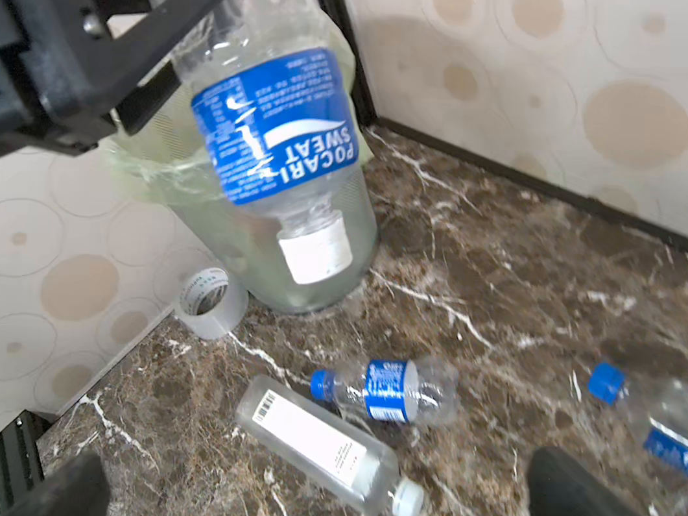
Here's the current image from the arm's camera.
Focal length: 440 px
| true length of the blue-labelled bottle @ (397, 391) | 156 mm |
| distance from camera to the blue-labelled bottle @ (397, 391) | 428 mm |
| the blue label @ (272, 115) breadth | 62 mm |
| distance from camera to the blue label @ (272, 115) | 170 mm |
